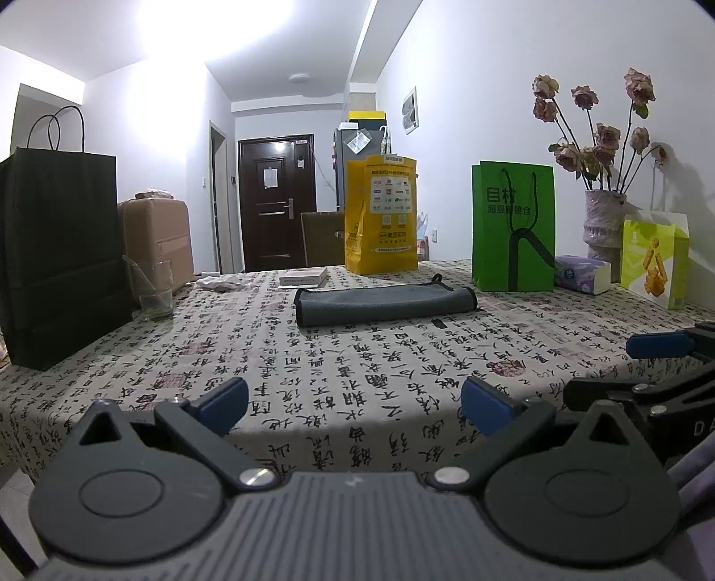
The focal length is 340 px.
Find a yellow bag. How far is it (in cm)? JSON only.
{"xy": [380, 190], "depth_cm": 81.2}
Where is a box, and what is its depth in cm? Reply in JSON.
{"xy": [577, 273], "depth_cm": 61.9}
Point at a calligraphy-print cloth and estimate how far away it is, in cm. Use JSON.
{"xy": [353, 396], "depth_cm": 30.8}
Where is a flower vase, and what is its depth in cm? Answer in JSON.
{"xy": [607, 208], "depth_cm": 65.5}
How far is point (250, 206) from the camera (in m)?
4.81
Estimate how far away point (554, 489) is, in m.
0.05
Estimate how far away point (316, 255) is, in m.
1.59
